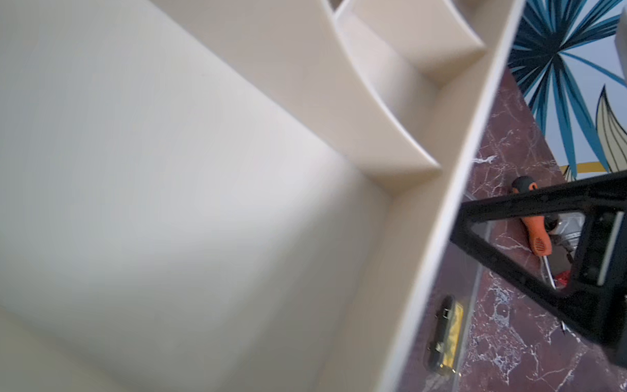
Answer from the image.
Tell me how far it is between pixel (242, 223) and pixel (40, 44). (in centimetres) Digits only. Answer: 7
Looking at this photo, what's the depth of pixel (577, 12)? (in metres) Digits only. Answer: 0.56
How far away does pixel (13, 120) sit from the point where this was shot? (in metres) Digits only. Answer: 0.08
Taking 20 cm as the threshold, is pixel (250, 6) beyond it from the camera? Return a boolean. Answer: false
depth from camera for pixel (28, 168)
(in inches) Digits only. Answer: 3
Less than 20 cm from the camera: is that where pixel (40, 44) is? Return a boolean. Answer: true
